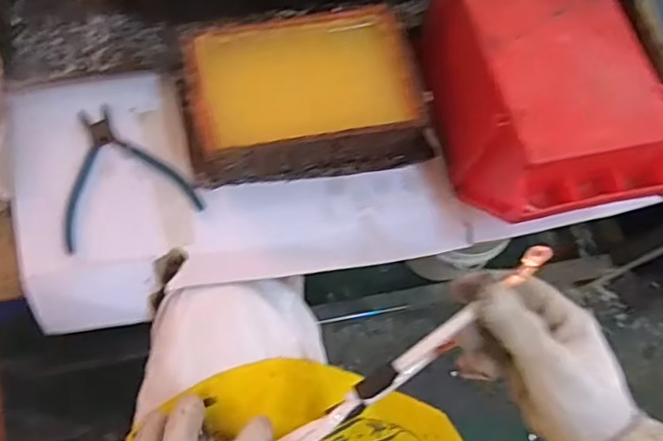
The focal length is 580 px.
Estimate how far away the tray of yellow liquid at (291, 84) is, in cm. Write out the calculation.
Edge pixels: (186, 111), (420, 81)
Physical size across the line of sight: about 22.1 cm
Apparent size = sqrt((420 - 186)^2 + (111 - 81)^2) = 236 px
Distance from the camera = focal length * physical size / apparent size = 580 * 22.1 / 236 = 54.3 cm
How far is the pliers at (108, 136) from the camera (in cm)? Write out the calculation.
Edge pixels: (79, 114), (203, 209)
Physical size across the line of sight: about 14.6 cm
Apparent size = sqrt((203 - 79)^2 + (209 - 114)^2) = 156 px
Distance from the camera = focal length * physical size / apparent size = 580 * 14.6 / 156 = 54.3 cm
